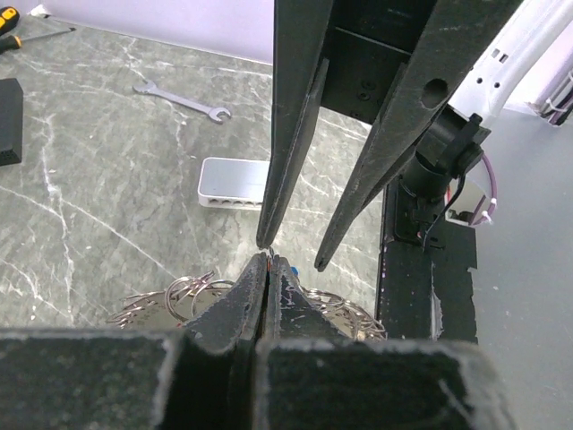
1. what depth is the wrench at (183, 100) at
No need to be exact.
63 centimeters.
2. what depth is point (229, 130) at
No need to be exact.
60 centimeters.
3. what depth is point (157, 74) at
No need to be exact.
66 centimeters.
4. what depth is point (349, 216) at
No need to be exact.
15 centimeters.
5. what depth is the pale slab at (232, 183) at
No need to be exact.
51 centimeters.
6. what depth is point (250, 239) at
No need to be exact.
49 centimeters.
